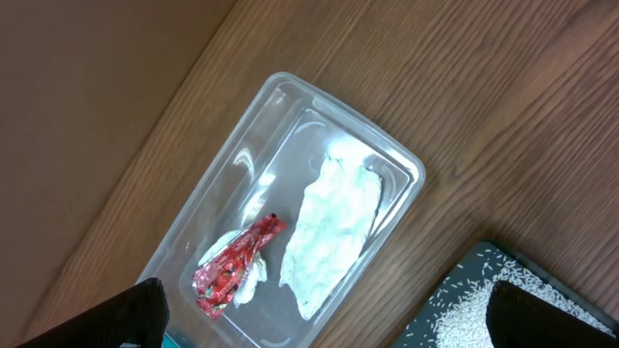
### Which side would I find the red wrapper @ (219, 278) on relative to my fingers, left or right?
left

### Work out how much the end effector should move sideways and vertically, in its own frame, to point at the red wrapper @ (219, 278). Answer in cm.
left by 12.9 cm and down by 20.8 cm

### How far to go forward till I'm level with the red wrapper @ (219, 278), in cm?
24.1 cm

